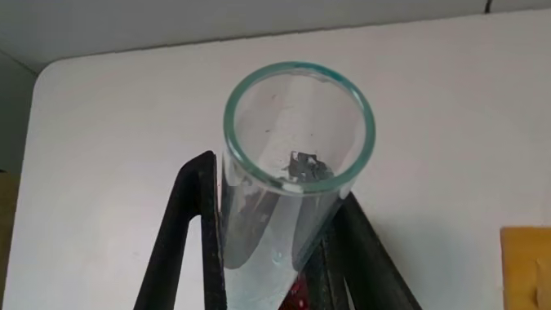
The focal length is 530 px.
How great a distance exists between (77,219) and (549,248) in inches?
13.84

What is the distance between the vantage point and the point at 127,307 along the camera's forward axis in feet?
1.32

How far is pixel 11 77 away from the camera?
1.763 feet

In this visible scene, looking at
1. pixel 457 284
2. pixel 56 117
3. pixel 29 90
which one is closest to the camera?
pixel 457 284

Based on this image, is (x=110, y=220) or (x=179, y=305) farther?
(x=110, y=220)

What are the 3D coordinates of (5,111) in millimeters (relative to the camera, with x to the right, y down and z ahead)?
(-354, -58, 656)

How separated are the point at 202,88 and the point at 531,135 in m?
0.25

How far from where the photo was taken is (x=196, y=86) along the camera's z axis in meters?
0.45

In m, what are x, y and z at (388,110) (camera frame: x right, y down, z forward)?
(0.082, -0.032, 0.405)

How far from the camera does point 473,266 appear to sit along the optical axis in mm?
361

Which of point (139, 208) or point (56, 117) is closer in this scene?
point (139, 208)

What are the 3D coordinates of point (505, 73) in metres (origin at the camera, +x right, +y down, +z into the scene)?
(0.159, -0.056, 0.393)

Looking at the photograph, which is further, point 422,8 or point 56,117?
point 56,117

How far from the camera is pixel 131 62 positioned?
47.1cm

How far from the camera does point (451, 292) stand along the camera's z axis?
14.12 inches

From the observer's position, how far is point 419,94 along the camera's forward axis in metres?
0.40

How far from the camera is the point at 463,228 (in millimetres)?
369

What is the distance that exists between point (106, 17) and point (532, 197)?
337 mm

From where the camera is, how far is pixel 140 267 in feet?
1.35

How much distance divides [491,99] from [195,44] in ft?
0.78

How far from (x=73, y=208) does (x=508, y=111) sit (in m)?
0.35

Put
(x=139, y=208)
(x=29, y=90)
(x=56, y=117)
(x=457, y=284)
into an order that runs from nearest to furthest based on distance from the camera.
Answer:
(x=457, y=284) → (x=139, y=208) → (x=56, y=117) → (x=29, y=90)

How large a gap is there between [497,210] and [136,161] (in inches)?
10.91
